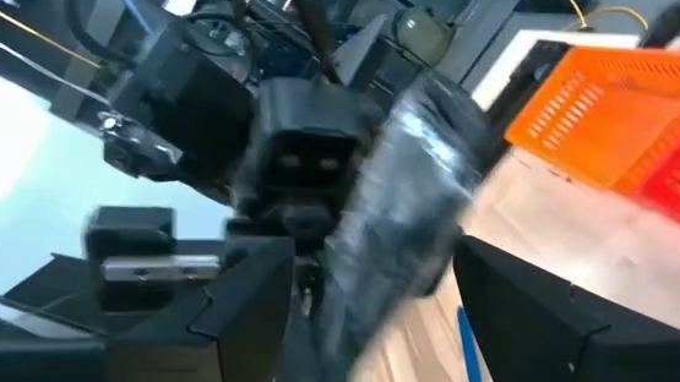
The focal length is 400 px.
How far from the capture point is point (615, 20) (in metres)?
1.741

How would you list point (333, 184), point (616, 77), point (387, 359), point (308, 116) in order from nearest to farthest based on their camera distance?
point (308, 116), point (333, 184), point (616, 77), point (387, 359)

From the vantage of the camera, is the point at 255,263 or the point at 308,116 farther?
the point at 308,116

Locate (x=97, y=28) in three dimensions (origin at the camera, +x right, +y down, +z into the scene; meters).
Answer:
(-1.924, -1.288, 3.100)

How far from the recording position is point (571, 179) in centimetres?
39.1

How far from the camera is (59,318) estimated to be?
2.357 meters

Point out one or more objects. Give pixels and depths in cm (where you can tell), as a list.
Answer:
- wrapped comb (414, 195)
- orange bin (629, 97): 36.6 cm

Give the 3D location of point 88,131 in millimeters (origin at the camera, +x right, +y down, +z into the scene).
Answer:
(-2196, -520, 3442)

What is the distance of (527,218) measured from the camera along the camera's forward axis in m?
0.418

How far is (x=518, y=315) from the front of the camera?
76mm

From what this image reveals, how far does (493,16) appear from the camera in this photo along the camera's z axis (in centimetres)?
291.5

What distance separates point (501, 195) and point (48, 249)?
334.8cm

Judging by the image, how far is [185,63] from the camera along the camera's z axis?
0.224 m

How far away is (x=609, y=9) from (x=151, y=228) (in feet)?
7.506

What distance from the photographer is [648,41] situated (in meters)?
0.342

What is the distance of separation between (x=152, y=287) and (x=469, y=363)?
1.009ft

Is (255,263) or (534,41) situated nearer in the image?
(255,263)

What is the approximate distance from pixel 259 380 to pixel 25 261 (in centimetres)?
348.0
